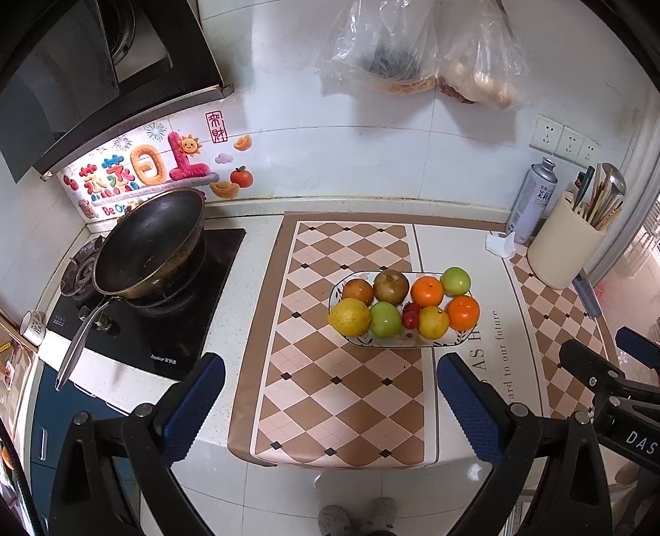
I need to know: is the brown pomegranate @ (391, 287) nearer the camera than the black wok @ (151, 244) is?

yep

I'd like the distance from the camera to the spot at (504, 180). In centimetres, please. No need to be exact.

54 centimetres

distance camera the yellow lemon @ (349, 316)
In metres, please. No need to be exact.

0.39 metres

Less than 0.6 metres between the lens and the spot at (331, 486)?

nope

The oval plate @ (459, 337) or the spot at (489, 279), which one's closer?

the oval plate @ (459, 337)

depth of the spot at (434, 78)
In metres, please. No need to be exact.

0.36 metres

